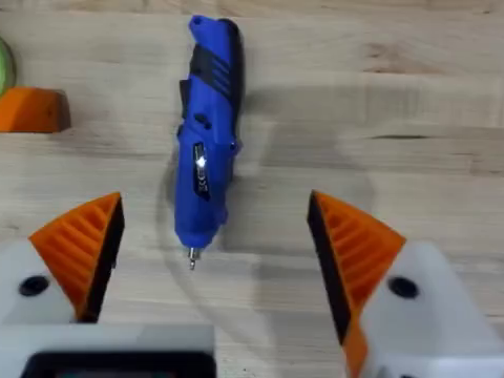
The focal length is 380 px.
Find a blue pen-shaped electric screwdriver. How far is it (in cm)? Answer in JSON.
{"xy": [211, 88], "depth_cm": 32.6}
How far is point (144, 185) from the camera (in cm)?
37.8
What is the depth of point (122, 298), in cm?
39.4
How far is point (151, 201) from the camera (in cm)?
38.0
